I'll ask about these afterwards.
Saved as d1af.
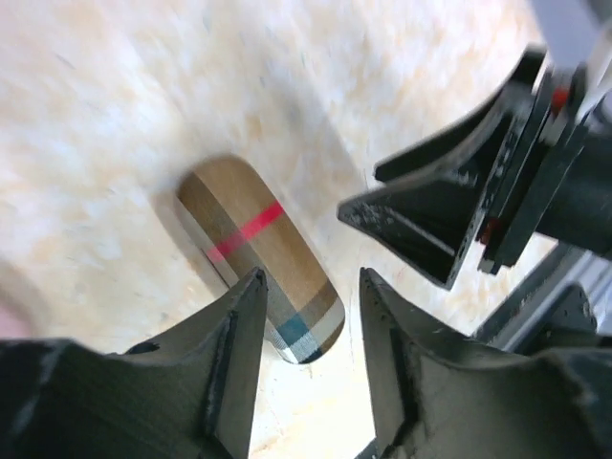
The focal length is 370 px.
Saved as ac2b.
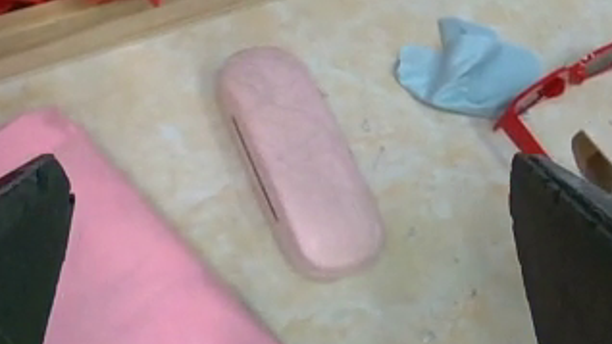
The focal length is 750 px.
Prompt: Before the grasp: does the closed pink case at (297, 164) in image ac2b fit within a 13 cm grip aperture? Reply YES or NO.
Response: YES

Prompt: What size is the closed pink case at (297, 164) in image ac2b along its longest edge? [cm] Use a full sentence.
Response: The longest visible dimension of the closed pink case at (297, 164) in image ac2b is 15.7 cm.

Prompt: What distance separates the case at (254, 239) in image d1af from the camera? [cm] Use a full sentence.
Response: The camera is separated from the case at (254, 239) in image d1af by 23.3 cm.

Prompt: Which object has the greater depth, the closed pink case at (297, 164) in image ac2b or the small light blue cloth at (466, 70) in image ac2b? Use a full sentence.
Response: From the camera's viewpoint, the farther of the closed pink case at (297, 164) in image ac2b and the small light blue cloth at (466, 70) in image ac2b is the small light blue cloth.

